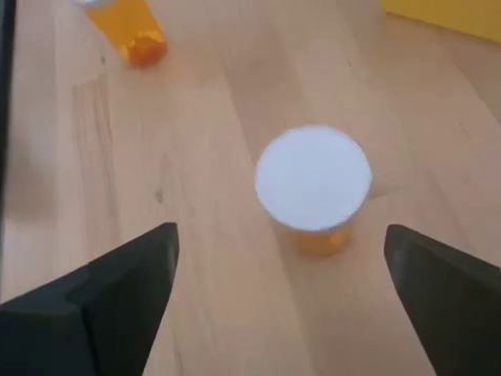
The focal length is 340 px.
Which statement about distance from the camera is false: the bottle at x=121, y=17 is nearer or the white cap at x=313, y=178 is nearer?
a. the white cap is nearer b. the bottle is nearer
b

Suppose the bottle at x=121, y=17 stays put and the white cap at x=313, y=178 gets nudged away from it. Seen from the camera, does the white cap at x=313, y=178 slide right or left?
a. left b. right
b

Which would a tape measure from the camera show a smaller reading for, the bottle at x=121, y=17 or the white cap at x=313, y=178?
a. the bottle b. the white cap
b

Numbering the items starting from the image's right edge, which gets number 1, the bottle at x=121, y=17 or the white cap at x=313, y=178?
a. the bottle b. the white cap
b

